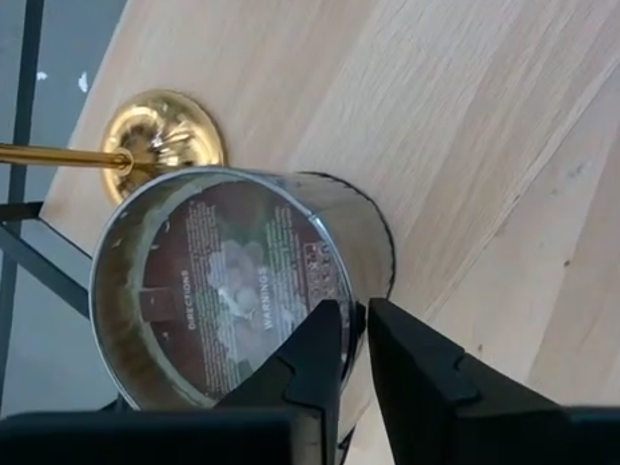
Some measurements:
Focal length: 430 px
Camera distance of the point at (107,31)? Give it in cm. Roughly 131.8 centimeters
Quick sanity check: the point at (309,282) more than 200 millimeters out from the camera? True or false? False
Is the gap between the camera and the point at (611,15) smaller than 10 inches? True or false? True
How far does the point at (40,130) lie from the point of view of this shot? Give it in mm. Roughly 1436 millimeters
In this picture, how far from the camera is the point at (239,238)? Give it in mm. Roughly 124 millimeters
